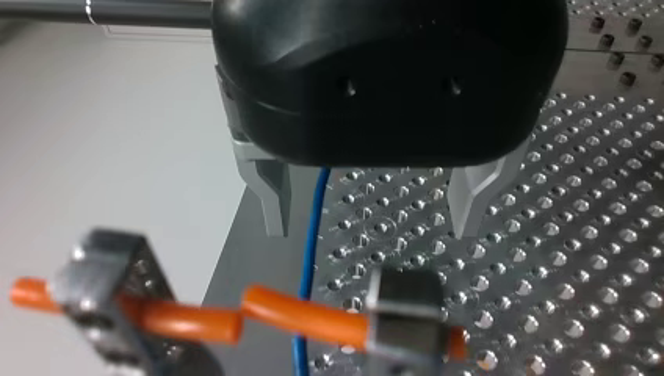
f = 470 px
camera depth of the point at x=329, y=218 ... 10.4 inches
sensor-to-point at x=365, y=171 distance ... 11.4 inches
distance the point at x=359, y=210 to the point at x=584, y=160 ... 5.7 inches
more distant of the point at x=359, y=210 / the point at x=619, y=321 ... The point at x=359, y=210
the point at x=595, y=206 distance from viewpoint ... 10.6 inches
